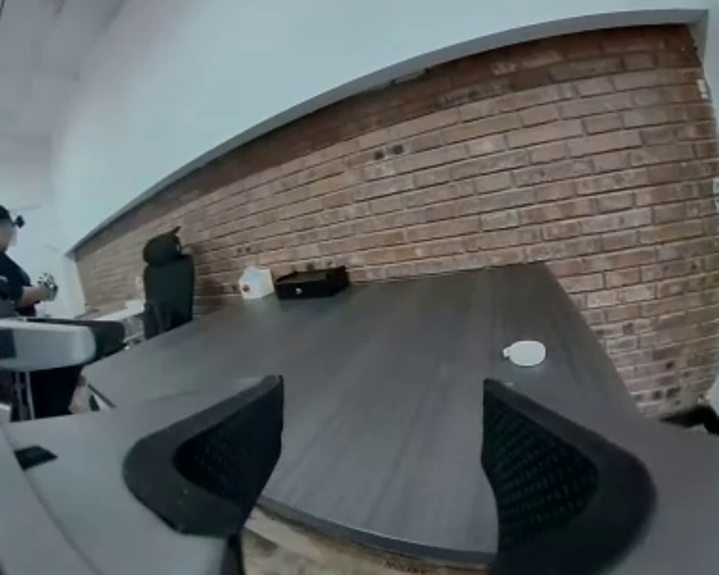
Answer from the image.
[request] Okay, how far behind the surface at x=348, y=500 does the surface at x=538, y=76 sit? A rough figure will do.
[reply] 381 millimetres
[request] Please verify whether the lens is less than 1000 millimetres from the surface at x=385, y=349.
[reply] Yes
[request] How far is the surface at x=542, y=6 from where the picture was taken? A rough figure will do.
[reply] 455 millimetres
[request] From where the camera stands, is the surface at x=295, y=262 or the surface at x=444, y=208 closer?
[reply] The surface at x=444, y=208
